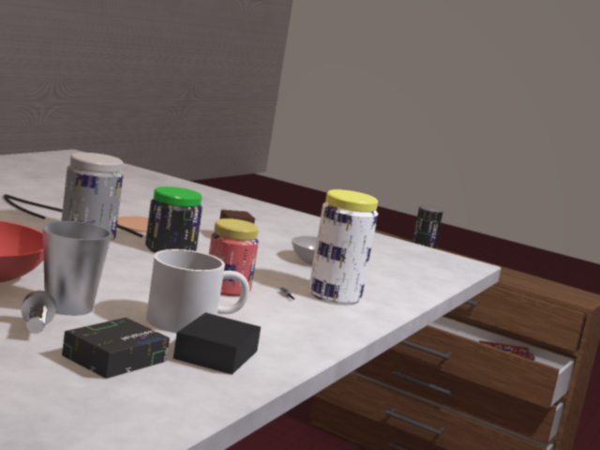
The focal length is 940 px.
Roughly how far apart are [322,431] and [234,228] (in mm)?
1535

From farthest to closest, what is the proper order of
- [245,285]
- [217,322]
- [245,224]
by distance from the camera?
[245,224] > [245,285] > [217,322]

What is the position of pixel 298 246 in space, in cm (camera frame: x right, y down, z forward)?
(-0.2, 3.4, 152.5)

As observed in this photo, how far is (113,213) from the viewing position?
1460 mm

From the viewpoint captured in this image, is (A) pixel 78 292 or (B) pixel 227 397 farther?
(A) pixel 78 292

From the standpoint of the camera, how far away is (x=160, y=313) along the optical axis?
1142 millimetres

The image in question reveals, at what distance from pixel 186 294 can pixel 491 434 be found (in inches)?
57.01

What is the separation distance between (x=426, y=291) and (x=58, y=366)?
68.5 centimetres

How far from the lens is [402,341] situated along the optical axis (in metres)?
2.350

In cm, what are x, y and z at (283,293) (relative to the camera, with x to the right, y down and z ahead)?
(-2.4, 9.9, 135.4)

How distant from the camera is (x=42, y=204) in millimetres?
1618

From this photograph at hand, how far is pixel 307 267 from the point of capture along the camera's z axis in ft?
4.998

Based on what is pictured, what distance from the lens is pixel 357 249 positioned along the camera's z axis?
4.396 feet

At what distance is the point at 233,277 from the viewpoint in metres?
1.177

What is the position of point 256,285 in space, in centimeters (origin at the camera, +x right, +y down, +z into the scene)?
(-6.4, 8.9, 138.4)

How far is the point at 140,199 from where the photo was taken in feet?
5.915

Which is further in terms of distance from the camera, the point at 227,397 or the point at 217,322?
the point at 217,322

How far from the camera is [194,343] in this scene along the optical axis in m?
1.050

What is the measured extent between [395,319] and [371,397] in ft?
4.076

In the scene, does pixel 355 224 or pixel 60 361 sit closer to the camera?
pixel 60 361

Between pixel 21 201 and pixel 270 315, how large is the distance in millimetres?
597

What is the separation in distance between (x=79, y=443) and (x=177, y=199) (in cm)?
64.2

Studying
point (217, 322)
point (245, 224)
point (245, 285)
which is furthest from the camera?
point (245, 224)
